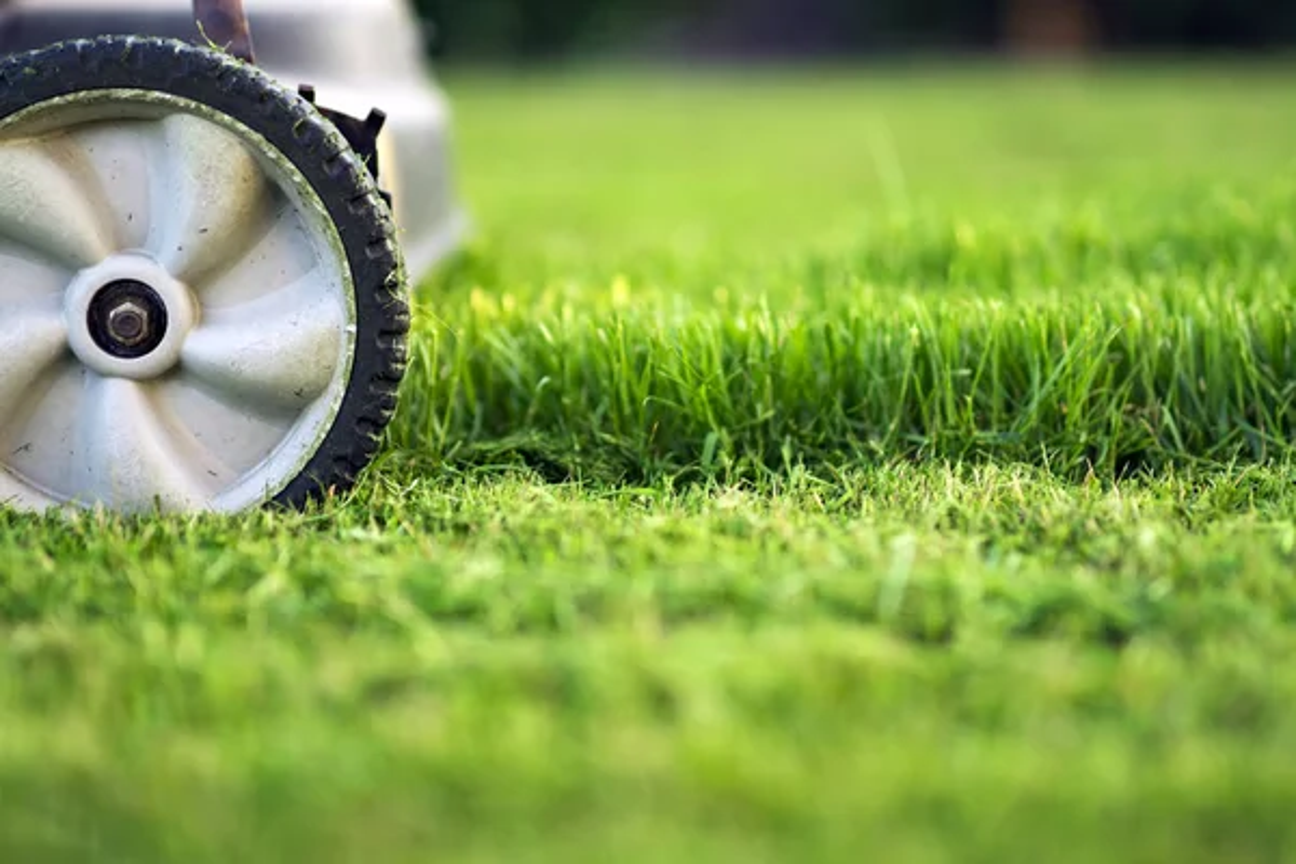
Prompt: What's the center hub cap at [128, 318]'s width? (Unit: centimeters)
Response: 5.1 centimeters

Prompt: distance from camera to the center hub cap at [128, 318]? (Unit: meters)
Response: 0.968 meters

